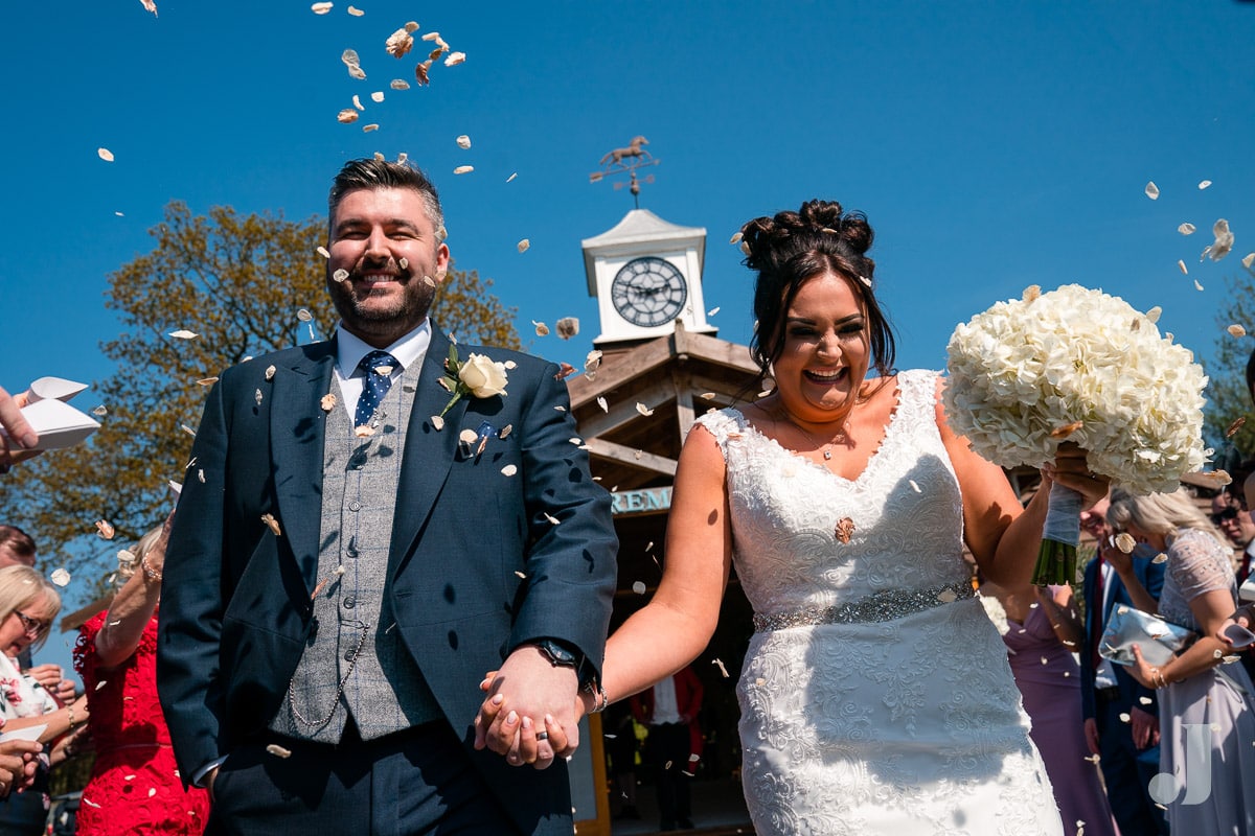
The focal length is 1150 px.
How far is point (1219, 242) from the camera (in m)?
3.16
